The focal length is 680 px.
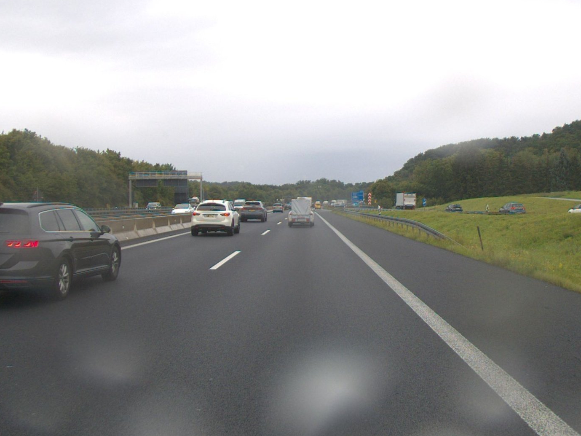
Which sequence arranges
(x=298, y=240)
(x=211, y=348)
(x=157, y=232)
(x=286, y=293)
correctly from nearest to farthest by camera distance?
1. (x=211, y=348)
2. (x=286, y=293)
3. (x=298, y=240)
4. (x=157, y=232)

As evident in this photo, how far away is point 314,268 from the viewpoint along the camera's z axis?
1619 cm

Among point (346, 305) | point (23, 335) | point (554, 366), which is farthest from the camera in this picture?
point (346, 305)

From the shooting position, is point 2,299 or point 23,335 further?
point 2,299

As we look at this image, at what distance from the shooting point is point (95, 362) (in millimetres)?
6681

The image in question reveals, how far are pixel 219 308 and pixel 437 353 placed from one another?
4020mm

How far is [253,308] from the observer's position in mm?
10110

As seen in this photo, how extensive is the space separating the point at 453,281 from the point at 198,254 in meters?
9.24

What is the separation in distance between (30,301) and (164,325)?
2.57 meters

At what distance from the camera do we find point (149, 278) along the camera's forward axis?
1373cm

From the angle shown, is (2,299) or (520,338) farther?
(2,299)

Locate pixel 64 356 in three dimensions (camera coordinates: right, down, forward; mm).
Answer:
(-2239, 1311, 6903)

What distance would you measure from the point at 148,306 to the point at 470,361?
524cm

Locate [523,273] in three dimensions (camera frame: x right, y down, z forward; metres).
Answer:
(5.52, 1.26, 15.88)

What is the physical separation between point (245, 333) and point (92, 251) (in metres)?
4.70

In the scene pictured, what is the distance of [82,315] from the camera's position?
9.50m

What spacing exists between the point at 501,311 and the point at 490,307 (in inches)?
27.1

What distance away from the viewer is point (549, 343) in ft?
24.8

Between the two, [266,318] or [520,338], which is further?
[266,318]

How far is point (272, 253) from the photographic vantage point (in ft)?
69.7

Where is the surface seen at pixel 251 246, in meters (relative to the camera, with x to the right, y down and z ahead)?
(-1.37, 0.97, 24.33)

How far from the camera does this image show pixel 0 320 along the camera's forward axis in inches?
362

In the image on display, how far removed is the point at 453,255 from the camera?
2030 cm
